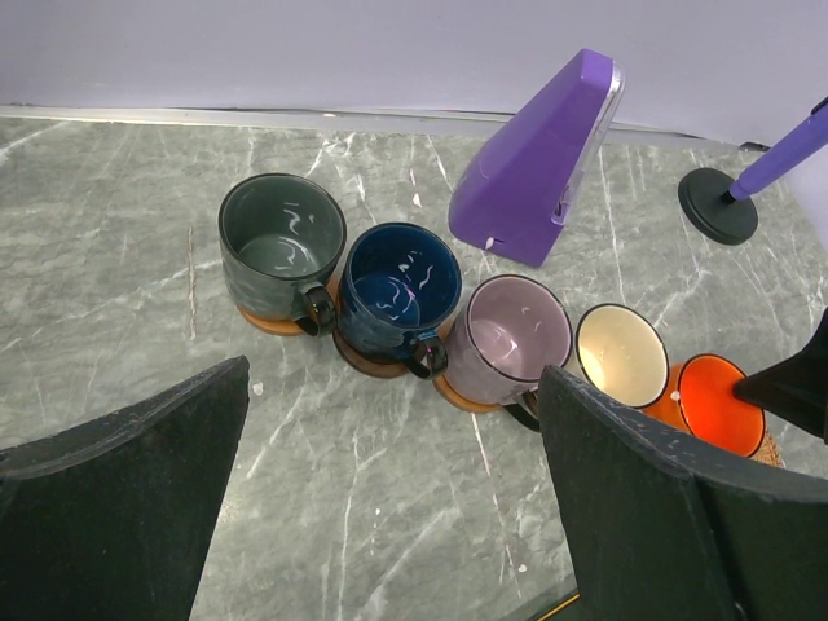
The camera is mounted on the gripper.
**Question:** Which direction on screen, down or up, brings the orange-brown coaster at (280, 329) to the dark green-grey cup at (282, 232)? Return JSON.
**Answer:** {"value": "up"}

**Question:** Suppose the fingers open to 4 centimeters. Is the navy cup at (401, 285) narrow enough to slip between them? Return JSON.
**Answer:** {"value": false}

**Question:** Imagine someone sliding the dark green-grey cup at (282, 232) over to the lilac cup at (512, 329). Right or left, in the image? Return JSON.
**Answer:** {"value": "right"}

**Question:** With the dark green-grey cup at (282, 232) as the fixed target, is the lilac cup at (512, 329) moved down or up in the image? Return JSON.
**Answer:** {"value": "up"}

